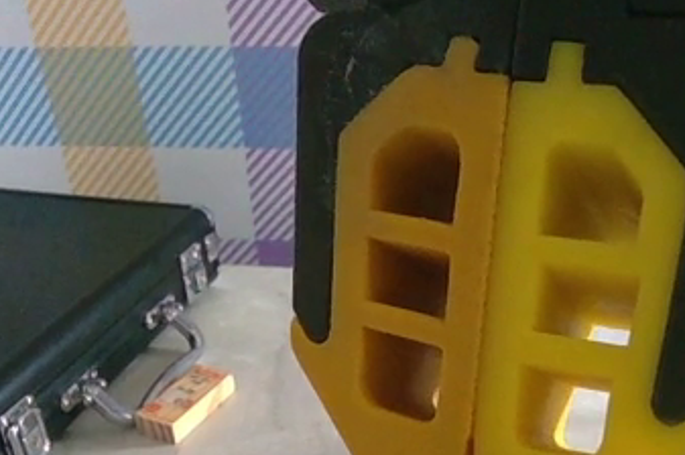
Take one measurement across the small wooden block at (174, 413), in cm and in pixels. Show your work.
Actual span ~ 6.1 cm
Edge pixels: (147, 436), (223, 372)
Span in pixels = sqrt((223 - 147)**2 + (436 - 372)**2) = 99 px
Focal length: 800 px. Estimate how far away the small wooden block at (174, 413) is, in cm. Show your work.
Depth = focal length * actual span / span in pixels = 800 * 6.1 / 99 = 49.3 cm
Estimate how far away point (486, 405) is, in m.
0.091
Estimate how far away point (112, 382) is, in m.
0.518
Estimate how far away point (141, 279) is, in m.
0.528
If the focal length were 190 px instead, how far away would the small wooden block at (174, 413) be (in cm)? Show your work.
Depth = focal length * actual span / span in pixels = 190 * 6.1 / 99 = 11.7 cm
